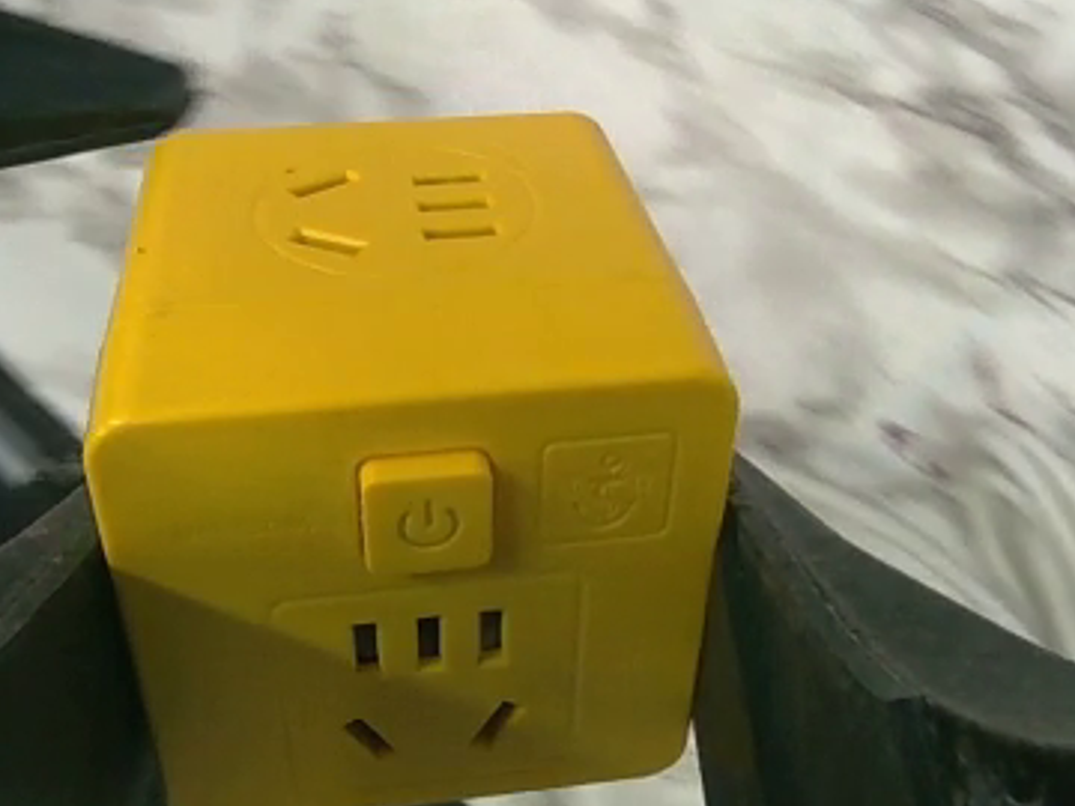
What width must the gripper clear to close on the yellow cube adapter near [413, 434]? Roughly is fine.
6 cm
